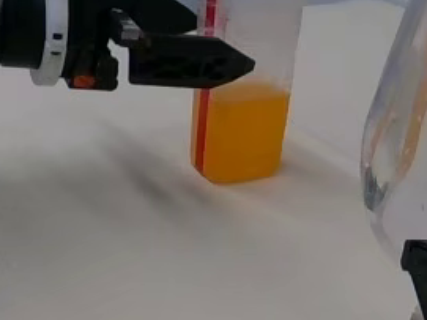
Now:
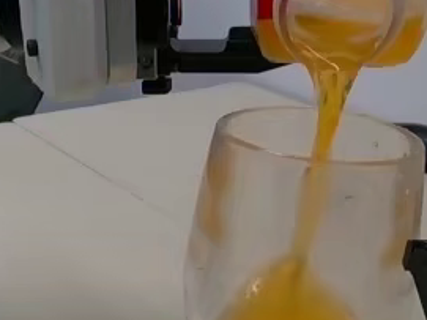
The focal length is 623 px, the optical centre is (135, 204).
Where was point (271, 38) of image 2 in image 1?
moved
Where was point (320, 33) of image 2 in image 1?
moved
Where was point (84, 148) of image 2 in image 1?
hidden
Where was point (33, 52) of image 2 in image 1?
moved
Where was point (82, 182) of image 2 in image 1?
hidden
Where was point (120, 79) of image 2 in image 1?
moved
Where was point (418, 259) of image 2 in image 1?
on the gripper
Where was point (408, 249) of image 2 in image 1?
on the gripper
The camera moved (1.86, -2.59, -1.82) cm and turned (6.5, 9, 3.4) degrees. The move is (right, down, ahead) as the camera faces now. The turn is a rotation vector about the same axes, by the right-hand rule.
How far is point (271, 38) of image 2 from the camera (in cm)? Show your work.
Match in image 1: it moved, so can't triangulate
Depth ~ 20.7 cm
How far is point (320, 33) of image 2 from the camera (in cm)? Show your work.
Match in image 1: it moved, so can't triangulate
Depth ~ 19.5 cm
